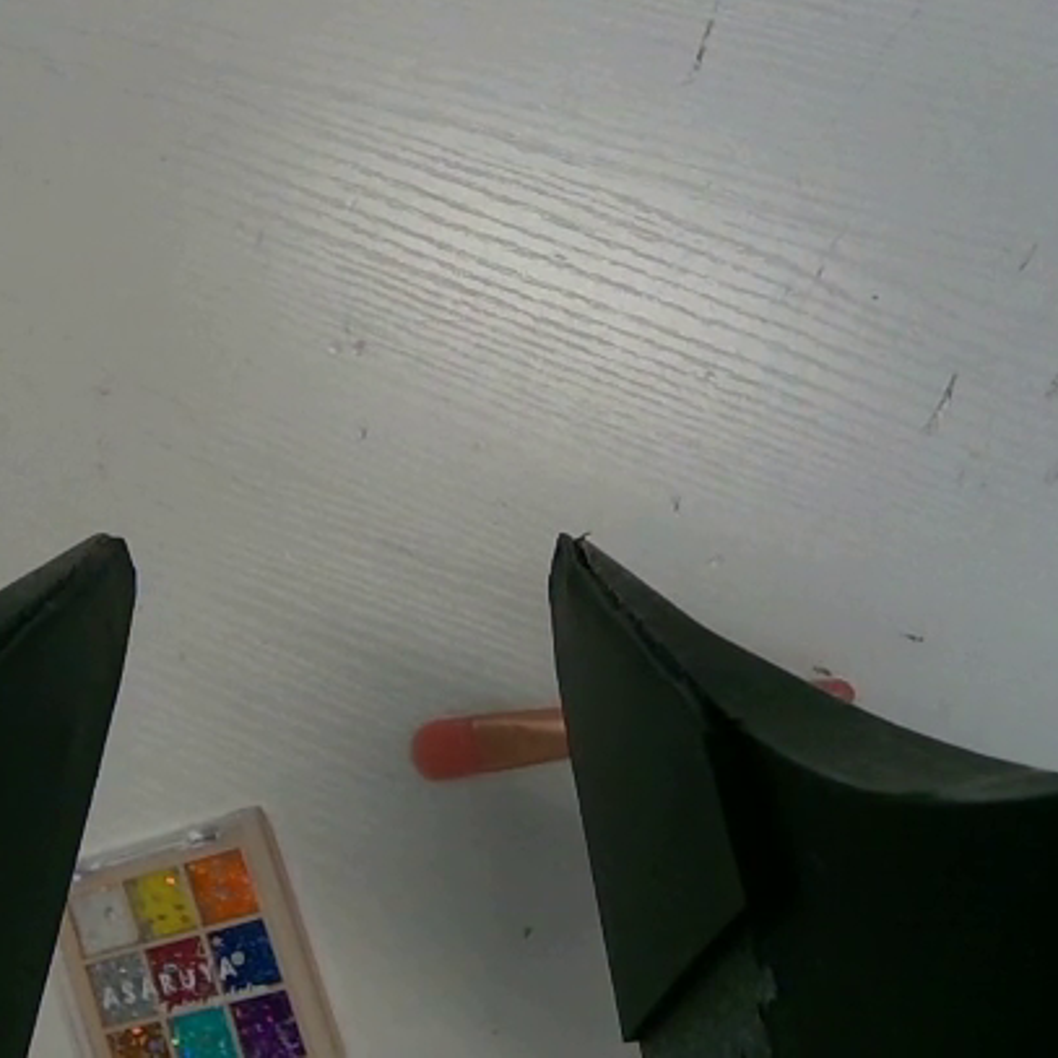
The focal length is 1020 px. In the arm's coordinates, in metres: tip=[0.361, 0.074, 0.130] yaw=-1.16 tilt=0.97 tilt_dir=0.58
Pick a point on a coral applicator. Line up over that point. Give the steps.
Coral applicator: pixel (500, 739)
Spot straight below the gripper: (469, 543)
Gap right in the image ≈ 0.008 m
Gap up in the image ≈ -0.049 m
Image right, in the arm's axes = (cos(yaw), sin(yaw)) = (cos(-1.16), sin(-1.16)) = (0.399, -0.917)
Image up, in the arm's axes = (-sin(yaw), cos(yaw)) = (0.917, 0.399)
Move = gap right * image right + gap up * image up = 0.008 * (0.399, -0.917) + (-0.049) * (0.917, 0.399) = (-0.042, -0.027) m
Target = tip + move = (0.361, 0.074) + (-0.042, -0.027) = (0.319, 0.047) m
Distance to move = sqrt((-0.042)^2 + (-0.027)^2) = 0.050 m
Lined up to begin with (within 0.02 m)? 0.050 >= 0.02, so no
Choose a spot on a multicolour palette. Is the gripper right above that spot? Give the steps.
Multicolour palette: pixel (188, 955)
Spot straight below the gripper: (469, 543)
Gap right in the image ≈ -0.076 m
Gap up in the image ≈ -0.113 m
Image right, in the arm's axes = (cos(yaw), sin(yaw)) = (cos(-1.16), sin(-1.16)) = (0.399, -0.917)
Image up, in the arm's axes = (-sin(yaw), cos(yaw)) = (0.917, 0.399)
Move = gap right * image right + gap up * image up = -0.076 * (0.399, -0.917) + (-0.113) * (0.917, 0.399) = (-0.134, 0.025) m
Target = tip + move = (0.361, 0.074) + (-0.134, 0.025) = (0.227, 0.099) m
Distance to move = sqrt((-0.134)^2 + 0.025^2) = 0.136 m
Lined up (within 0.02 m)? 0.136 >= 0.02, so no
